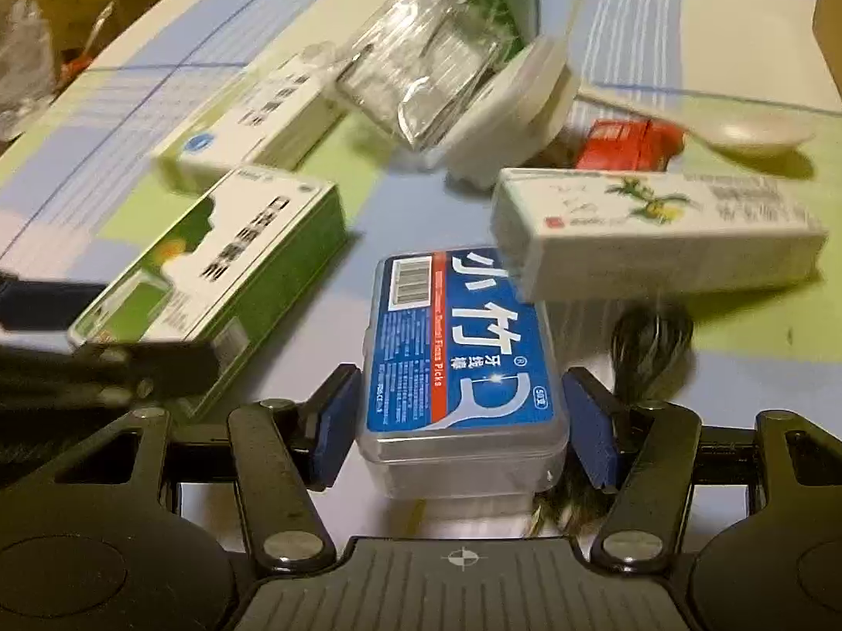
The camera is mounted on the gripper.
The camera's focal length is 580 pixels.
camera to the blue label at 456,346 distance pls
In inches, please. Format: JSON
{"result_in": 5.4}
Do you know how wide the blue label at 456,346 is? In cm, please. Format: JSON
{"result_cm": 4.1}
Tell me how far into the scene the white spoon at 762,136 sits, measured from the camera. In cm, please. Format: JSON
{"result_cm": 25.0}
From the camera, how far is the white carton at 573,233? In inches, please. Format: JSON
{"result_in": 6.0}
